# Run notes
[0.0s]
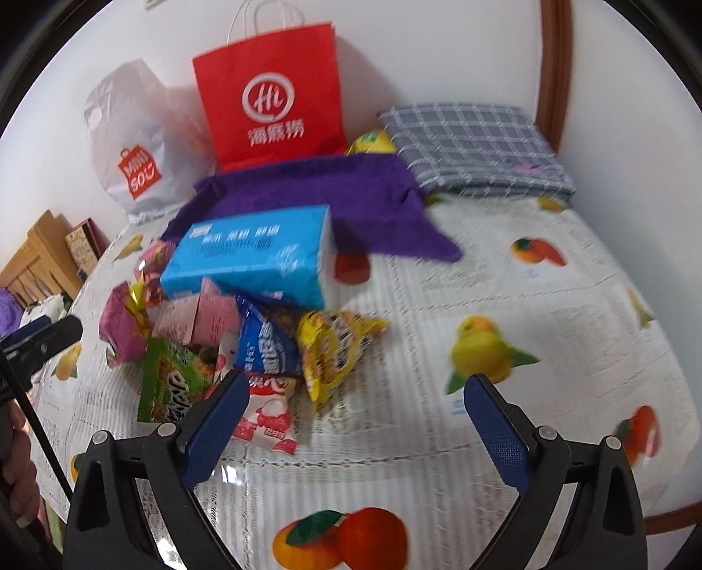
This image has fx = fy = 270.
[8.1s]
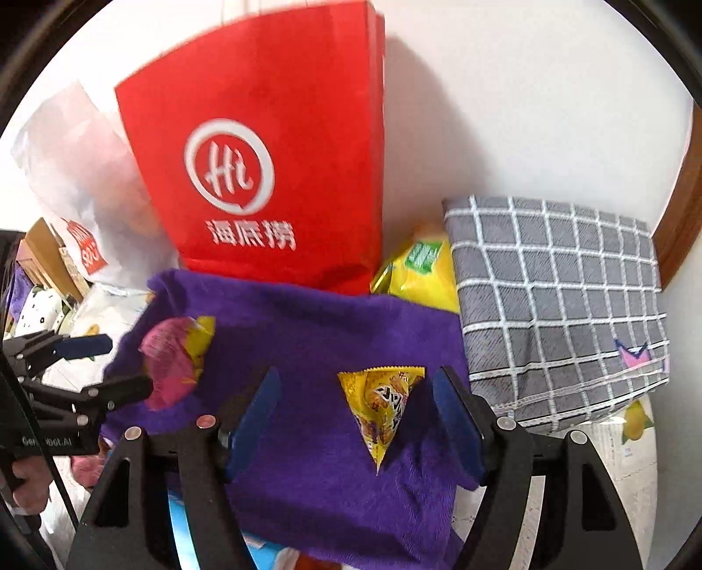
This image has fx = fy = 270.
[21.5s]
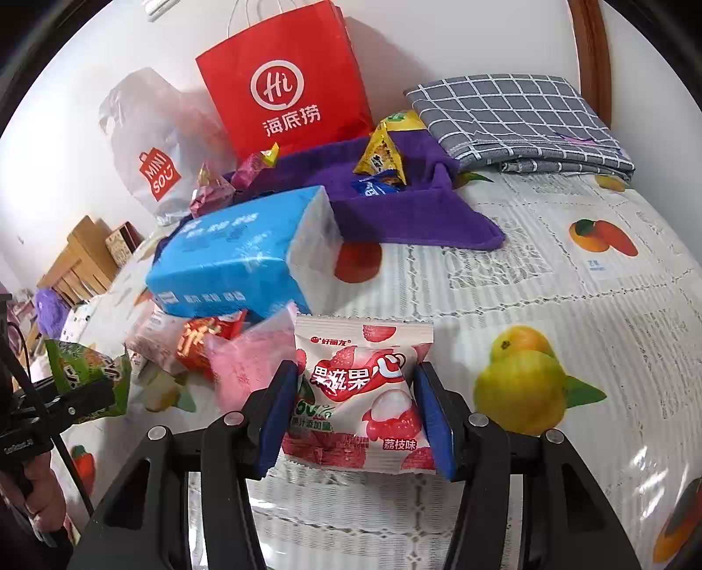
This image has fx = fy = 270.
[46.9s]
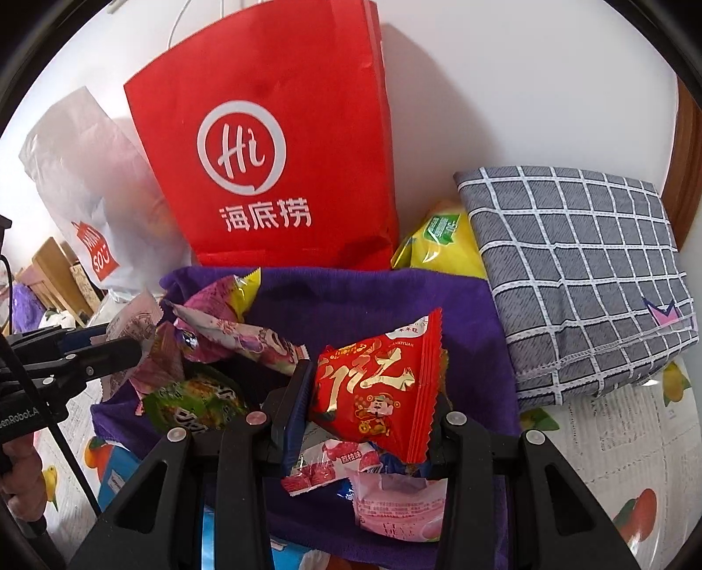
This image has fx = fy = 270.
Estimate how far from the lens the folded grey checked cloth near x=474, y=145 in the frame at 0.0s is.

393 millimetres

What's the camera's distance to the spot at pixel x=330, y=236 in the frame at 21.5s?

201 millimetres

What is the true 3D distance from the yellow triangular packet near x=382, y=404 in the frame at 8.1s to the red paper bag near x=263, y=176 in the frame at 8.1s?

181 millimetres

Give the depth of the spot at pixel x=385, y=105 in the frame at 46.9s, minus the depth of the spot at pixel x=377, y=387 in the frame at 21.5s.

74 millimetres

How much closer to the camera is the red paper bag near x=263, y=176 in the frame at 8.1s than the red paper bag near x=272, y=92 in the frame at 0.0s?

137 millimetres

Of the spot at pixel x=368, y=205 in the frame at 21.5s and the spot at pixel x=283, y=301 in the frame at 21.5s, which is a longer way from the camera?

the spot at pixel x=368, y=205 in the frame at 21.5s

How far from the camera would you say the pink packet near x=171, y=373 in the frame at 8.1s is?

173 millimetres

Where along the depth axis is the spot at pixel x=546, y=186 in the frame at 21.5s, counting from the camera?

227 millimetres

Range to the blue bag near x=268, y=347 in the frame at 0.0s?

164 millimetres

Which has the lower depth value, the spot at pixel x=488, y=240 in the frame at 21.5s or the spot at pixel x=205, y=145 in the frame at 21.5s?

the spot at pixel x=488, y=240 in the frame at 21.5s

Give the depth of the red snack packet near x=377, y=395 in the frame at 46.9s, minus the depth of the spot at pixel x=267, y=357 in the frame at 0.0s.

-79 millimetres

